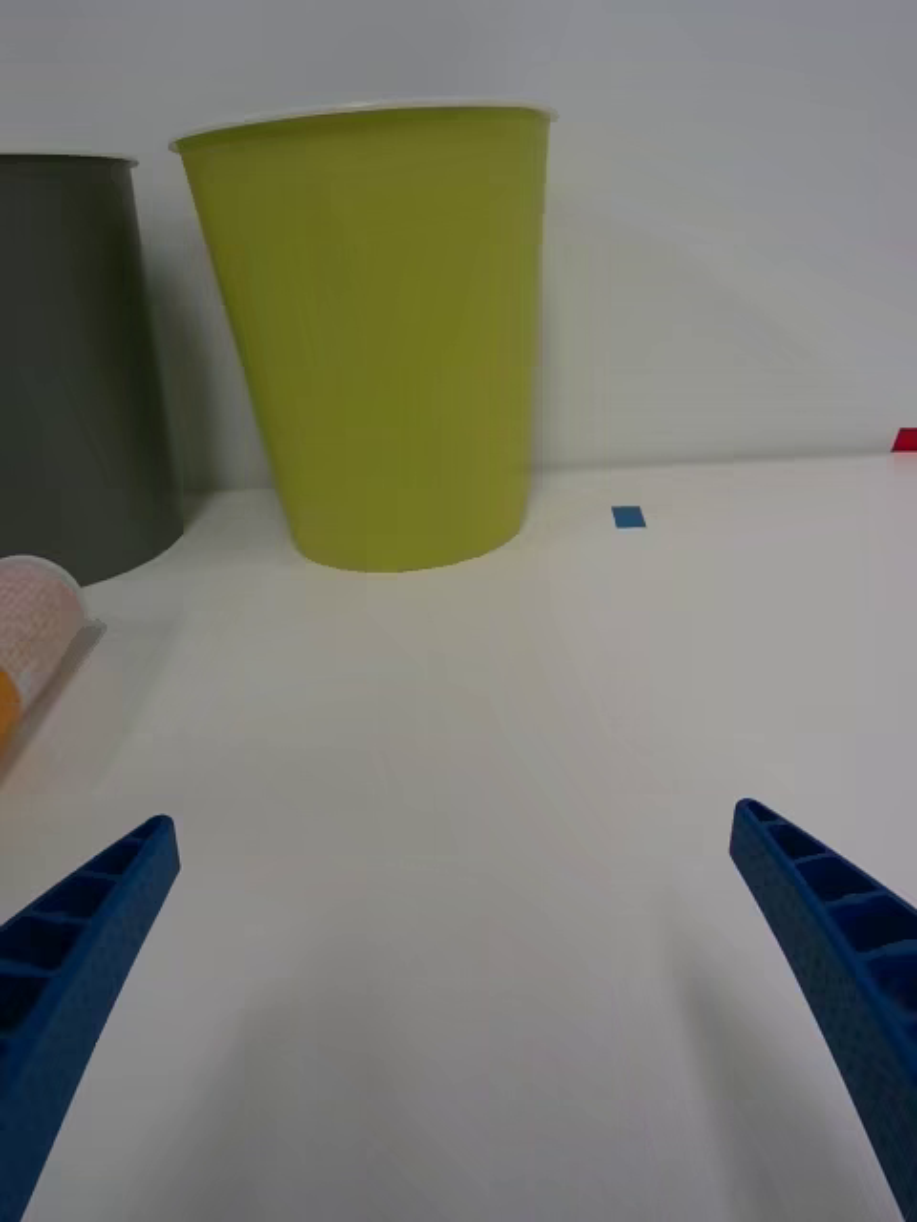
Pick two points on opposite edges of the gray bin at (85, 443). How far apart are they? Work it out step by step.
Actual span: about 23.0 cm
Opposite edges: (90, 157), (90, 581)
Apparent span = 581 - 157 = 424 px
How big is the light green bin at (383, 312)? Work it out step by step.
Actual span: about 22.7 cm
Opposite edges: (359, 110), (419, 568)
Apparent span = sqrt((419 - 359)^2 + (568 - 110)^2) = 462 px
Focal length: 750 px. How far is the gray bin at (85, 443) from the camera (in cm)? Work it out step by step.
Distance = focal length * actual span / apparent span = 750 * 23.0 / 424 = 40.7 cm
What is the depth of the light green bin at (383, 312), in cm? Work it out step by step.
Distance = focal length * actual span / apparent span = 750 * 22.7 / 462 = 36.9 cm
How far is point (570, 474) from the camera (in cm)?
57.8
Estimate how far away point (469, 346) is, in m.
0.389
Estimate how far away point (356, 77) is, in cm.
46.4
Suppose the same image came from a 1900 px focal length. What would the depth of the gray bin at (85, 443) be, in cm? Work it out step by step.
Distance = focal length * actual span / apparent span = 1900 * 23.0 / 424 = 103.1 cm
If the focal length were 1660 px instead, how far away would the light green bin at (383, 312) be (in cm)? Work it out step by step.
Distance = focal length * actual span / apparent span = 1660 * 22.7 / 462 = 81.6 cm
